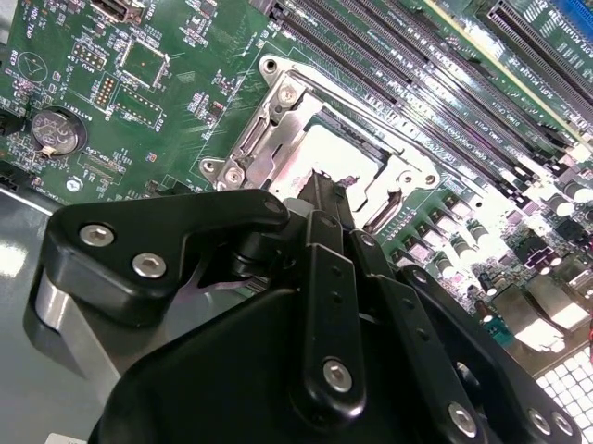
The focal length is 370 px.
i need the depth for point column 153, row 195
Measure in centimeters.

I'd estimate 18.6 centimeters.

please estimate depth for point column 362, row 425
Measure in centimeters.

It's about 6.5 centimeters away.

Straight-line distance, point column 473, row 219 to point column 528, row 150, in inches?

Looks like 1.7 inches.

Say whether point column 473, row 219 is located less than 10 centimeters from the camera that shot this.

No

